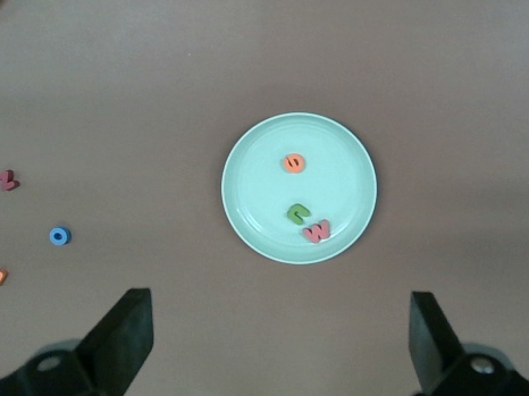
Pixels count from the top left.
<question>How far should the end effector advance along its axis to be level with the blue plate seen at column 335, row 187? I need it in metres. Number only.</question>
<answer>0.412</answer>
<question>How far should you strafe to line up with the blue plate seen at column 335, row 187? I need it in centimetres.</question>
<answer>4.3 to the right</answer>
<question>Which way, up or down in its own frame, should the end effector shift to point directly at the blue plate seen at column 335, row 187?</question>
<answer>down</answer>
